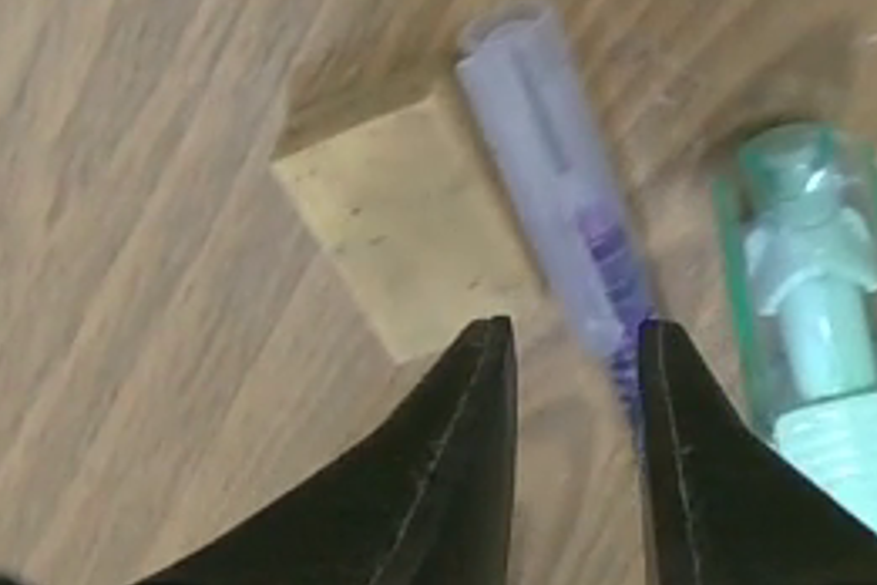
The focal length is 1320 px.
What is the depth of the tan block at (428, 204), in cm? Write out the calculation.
Real size ≈ 2.2 cm
Edges: (328, 250), (491, 177)
Apparent size = sqrt((491 - 328)^2 + (250 - 177)^2) = 179 px
Distance = focal length * real size / apparent size = 1320 * 2.2 / 179 = 16.2 cm
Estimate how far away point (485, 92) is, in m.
0.151
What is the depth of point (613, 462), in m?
0.193
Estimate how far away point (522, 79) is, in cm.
15.3
